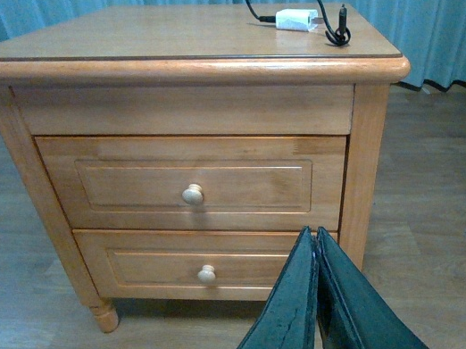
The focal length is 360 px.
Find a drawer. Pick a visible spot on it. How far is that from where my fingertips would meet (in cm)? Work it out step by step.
Where the fingertips would meet: at (303, 235), depth ≈ 10.0 cm
Drawer: at (271, 184), depth ≈ 44.0 cm
Ahead = object depth - fingertip depth = 44.0 - 10.0 = 34.0 cm
Right of the fingertips ≈ -1.3 cm
Down from the fingertips ≈ 1.3 cm
Straight-line distance = √(ahead² + right² + down²) = √(34.0² + (-1.3)² + 1.3²) = 34.0 cm
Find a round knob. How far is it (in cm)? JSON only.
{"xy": [192, 195], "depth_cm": 42.7}
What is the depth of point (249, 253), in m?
0.503
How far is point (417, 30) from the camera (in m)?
1.431
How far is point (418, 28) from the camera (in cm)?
142.4
